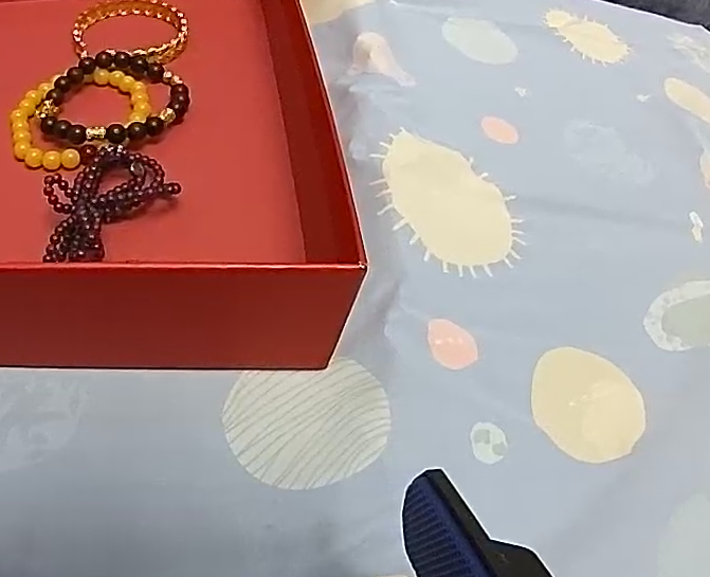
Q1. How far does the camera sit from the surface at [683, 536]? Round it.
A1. Somewhere near 8 in.

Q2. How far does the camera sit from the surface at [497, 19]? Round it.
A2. Somewhere near 15 in.

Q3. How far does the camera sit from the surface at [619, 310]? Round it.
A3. Somewhere near 10 in.

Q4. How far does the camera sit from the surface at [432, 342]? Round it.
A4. Somewhere near 8 in.

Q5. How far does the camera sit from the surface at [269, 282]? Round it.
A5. Somewhere near 6 in.

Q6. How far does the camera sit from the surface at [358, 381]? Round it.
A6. Somewhere near 8 in.

